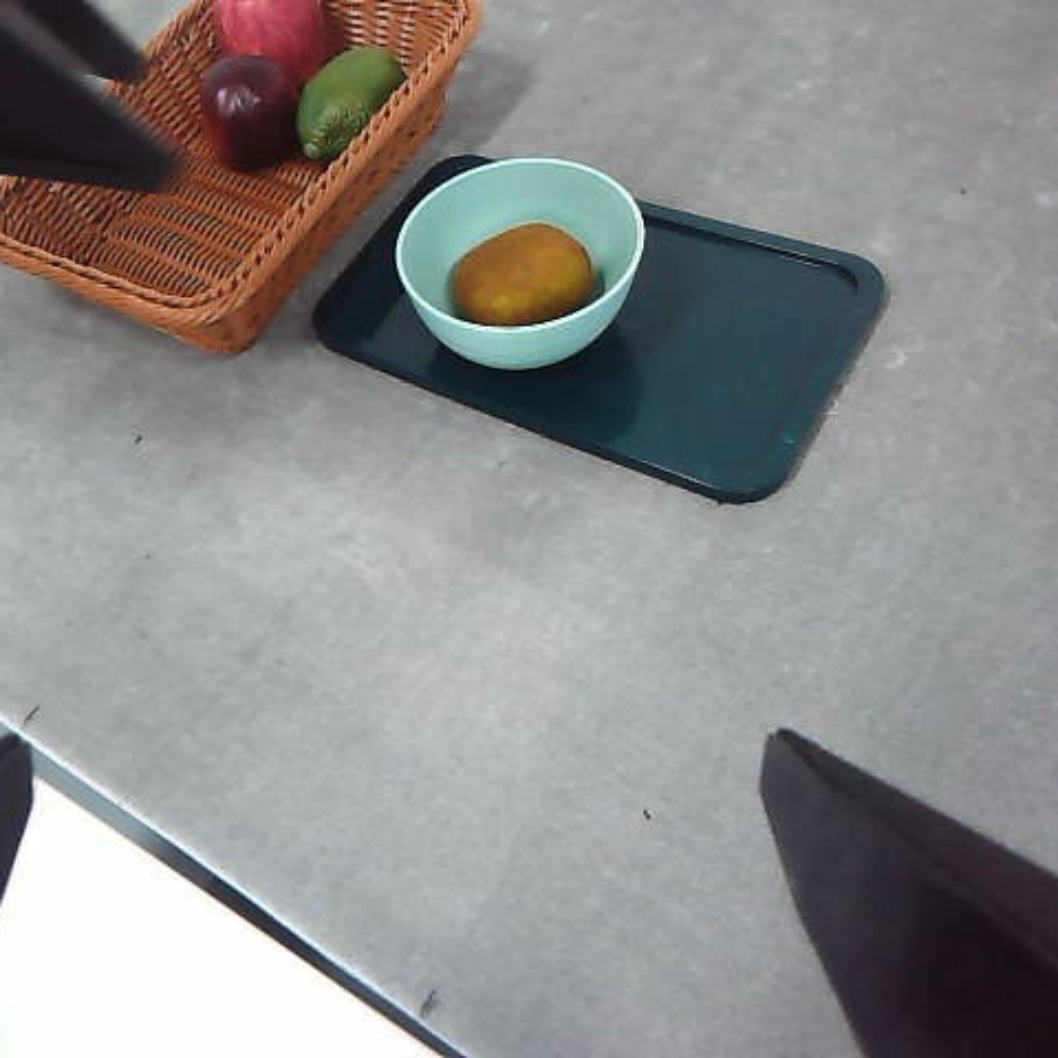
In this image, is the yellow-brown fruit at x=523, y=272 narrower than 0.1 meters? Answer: Yes.
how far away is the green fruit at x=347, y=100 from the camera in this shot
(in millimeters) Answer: About 577 millimeters.
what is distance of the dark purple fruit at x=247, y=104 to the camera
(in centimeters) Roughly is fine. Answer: About 58 centimeters.
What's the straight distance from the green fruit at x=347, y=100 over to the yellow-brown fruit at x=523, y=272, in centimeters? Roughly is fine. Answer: About 18 centimeters.
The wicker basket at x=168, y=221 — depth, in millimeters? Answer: About 615 millimeters.
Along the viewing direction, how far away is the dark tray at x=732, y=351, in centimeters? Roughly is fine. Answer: About 50 centimeters.
